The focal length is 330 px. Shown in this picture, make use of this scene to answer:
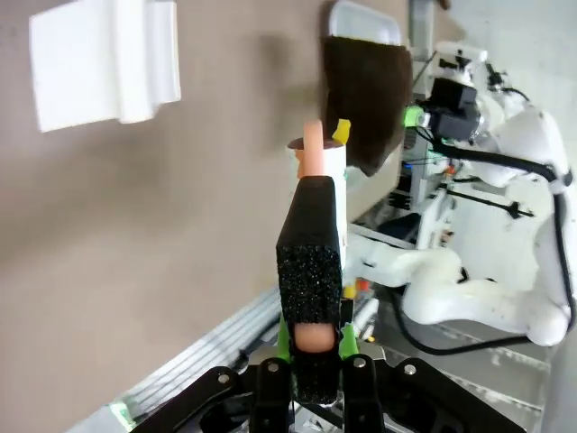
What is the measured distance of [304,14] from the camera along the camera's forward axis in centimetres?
43.3

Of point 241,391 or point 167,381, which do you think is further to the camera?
point 167,381

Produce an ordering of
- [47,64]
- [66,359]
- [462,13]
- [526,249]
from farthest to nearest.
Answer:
[526,249] > [462,13] > [66,359] > [47,64]

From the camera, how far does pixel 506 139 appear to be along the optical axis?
0.46 meters

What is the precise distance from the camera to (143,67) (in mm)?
197

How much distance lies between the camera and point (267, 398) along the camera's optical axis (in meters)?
0.09

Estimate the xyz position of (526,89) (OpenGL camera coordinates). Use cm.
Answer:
(243.7, 134.8, -253.4)

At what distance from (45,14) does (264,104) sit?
0.31 metres

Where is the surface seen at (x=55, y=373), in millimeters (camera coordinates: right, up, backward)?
(-262, -172, -273)

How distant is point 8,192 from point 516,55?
148.83 inches

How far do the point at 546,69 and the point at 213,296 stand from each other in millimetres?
3642

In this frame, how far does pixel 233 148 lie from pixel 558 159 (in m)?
0.53

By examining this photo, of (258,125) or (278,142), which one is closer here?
(258,125)

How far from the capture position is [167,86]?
241 mm

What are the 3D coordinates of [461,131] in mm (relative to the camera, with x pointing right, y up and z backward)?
(228, 119, -381)

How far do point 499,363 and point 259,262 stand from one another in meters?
3.83

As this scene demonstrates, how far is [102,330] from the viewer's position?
31.8 centimetres

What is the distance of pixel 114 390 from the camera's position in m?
0.35

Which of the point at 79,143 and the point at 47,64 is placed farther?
the point at 79,143

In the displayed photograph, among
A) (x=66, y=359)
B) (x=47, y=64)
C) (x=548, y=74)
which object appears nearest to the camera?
(x=47, y=64)

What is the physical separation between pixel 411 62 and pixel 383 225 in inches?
84.43

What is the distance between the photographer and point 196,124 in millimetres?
351

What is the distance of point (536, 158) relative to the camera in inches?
17.17
